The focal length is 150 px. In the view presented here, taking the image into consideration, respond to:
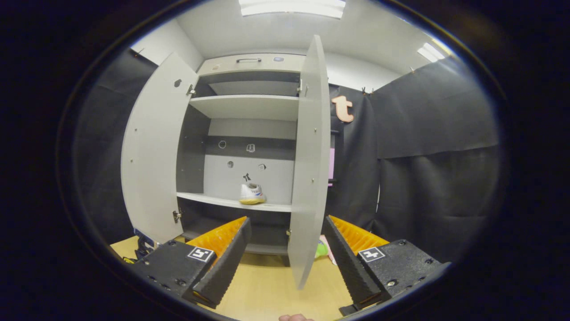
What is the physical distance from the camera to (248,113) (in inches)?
26.02

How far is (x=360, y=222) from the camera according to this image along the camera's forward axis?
94.2 cm

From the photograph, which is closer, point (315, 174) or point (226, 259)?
point (226, 259)

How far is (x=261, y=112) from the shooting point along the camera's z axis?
2.096ft

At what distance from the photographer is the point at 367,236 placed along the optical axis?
0.089m

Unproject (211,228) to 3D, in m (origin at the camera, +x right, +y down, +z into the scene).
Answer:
(-0.352, 0.345, 0.544)

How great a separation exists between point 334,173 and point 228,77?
0.948 metres

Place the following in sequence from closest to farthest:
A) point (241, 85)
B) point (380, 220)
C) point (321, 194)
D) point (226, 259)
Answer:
point (226, 259) → point (321, 194) → point (241, 85) → point (380, 220)

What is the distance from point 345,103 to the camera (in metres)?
1.049

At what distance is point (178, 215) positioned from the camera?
0.411m

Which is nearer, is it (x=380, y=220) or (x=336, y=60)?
(x=380, y=220)

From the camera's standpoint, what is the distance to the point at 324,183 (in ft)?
0.695

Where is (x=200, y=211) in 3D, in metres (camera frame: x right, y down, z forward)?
(-0.460, 0.288, 0.633)

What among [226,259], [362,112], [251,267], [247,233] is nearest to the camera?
[226,259]

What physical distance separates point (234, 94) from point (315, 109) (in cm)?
65.8

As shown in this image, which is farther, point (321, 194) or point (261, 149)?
point (261, 149)

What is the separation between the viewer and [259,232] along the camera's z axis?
23.49 inches

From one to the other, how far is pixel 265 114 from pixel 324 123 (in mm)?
531

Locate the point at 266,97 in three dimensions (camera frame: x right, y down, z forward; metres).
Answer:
(-0.073, -0.288, 0.487)

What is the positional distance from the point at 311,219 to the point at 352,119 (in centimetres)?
108.8

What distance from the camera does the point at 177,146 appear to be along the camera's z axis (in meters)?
0.436

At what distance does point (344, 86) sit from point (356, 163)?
2.829 feet

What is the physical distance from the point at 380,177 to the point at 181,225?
131.7 cm
